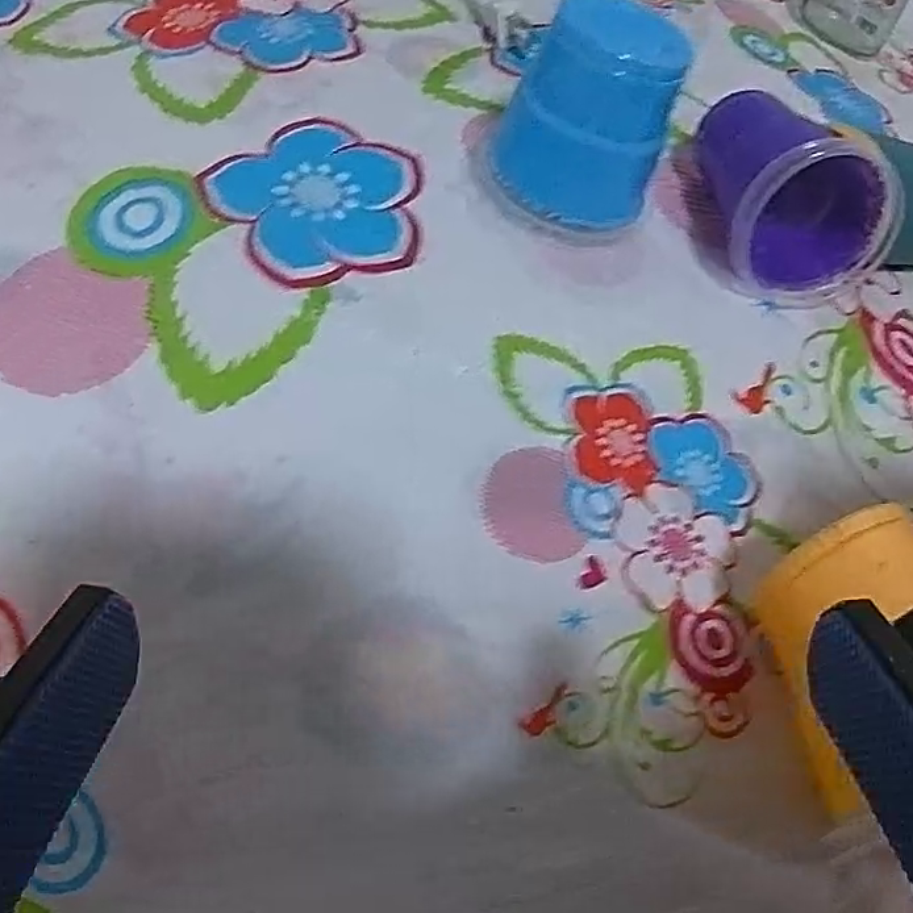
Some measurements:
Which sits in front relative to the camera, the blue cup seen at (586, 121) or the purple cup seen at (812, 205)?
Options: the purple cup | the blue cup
the blue cup

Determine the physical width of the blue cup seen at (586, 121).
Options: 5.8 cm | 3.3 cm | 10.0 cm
5.8 cm

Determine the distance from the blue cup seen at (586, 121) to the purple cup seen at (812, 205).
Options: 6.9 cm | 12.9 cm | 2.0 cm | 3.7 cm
12.9 cm

